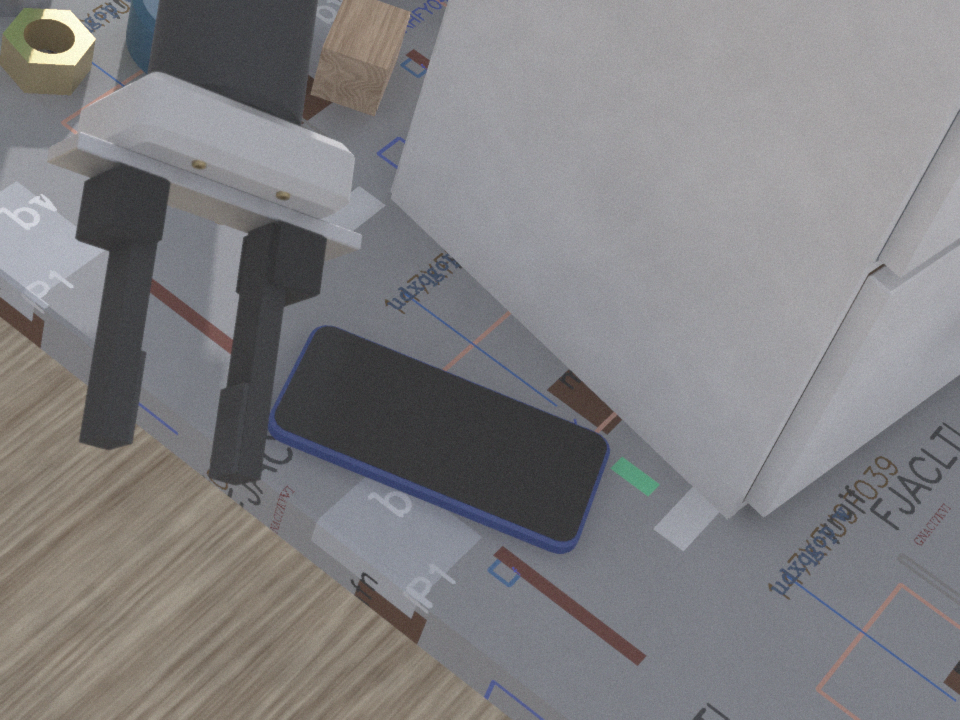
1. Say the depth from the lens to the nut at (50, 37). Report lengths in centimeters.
110.7 cm
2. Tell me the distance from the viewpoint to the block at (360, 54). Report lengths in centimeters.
111.7 cm
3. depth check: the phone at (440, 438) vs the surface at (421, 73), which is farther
the surface at (421, 73)
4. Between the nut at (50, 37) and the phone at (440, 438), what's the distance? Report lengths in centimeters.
29.2 cm
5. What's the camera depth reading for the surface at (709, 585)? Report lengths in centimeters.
99.9 cm
